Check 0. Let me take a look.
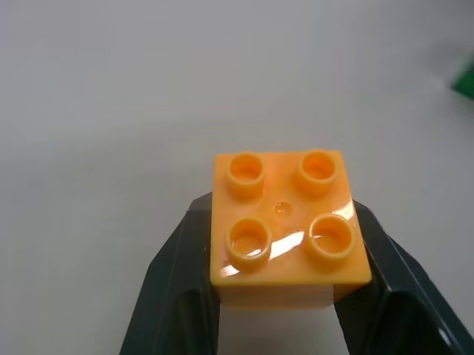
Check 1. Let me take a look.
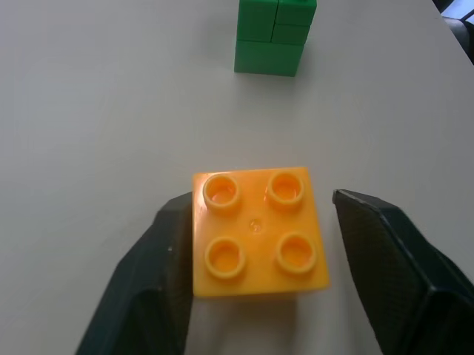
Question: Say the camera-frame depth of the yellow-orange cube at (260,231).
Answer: 7.7 cm.

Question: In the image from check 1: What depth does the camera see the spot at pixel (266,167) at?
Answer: 11.9 cm.

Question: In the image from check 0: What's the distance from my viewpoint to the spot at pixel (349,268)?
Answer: 6.2 cm.

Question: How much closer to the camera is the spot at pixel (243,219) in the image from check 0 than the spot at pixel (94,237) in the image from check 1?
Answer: 3.7 cm.

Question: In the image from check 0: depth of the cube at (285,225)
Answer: 6.7 cm.

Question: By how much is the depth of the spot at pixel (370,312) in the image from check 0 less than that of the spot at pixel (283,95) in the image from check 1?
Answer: 7.7 cm.

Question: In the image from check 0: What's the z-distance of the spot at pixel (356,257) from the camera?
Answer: 6.3 cm.

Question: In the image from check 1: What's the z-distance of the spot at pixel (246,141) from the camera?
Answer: 12.5 cm.

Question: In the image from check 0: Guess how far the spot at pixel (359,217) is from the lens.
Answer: 7.8 cm.

